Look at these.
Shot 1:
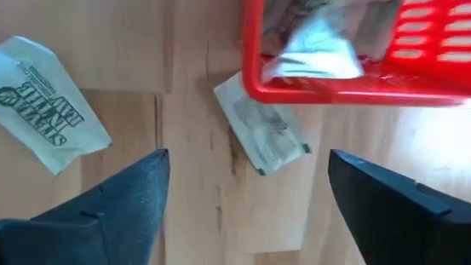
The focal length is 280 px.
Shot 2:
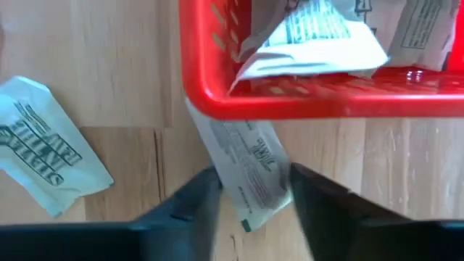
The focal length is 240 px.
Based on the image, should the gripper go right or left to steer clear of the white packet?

right

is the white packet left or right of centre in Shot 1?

left

